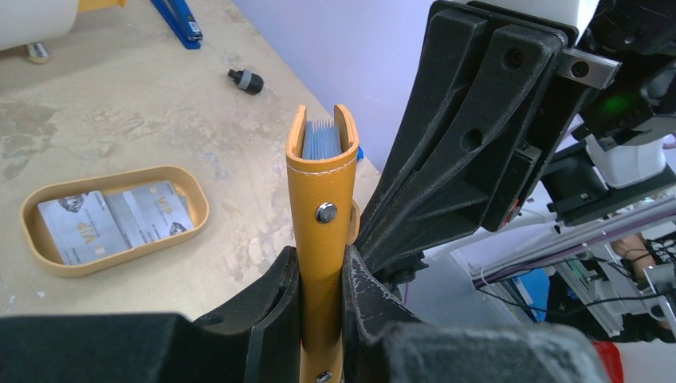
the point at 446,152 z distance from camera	14.3 centimeters
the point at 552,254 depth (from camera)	71.1 centimeters
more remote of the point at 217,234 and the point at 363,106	The point at 363,106
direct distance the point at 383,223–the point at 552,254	71.0 centimeters
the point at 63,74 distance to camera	48.1 centimeters
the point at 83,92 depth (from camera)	48.6 centimeters
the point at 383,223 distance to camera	14.9 centimeters
